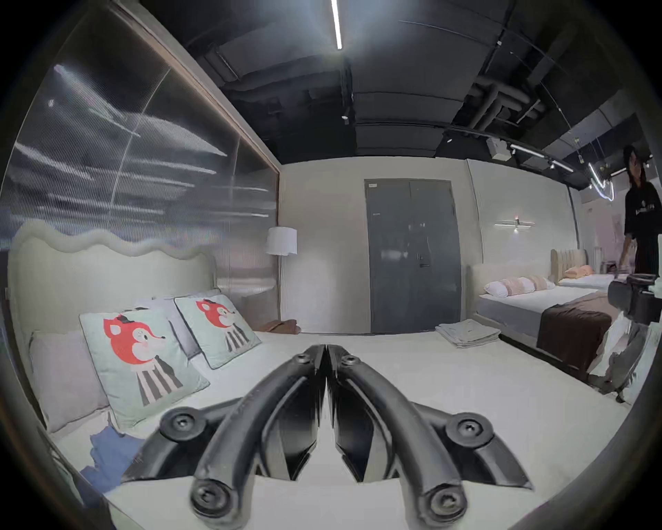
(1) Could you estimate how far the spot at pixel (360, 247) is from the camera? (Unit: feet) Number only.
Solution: 9.2
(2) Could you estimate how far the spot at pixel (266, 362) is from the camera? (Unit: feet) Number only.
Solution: 2.8
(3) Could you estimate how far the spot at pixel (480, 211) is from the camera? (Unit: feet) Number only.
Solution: 8.3
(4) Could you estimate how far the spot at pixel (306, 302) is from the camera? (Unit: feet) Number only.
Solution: 9.4
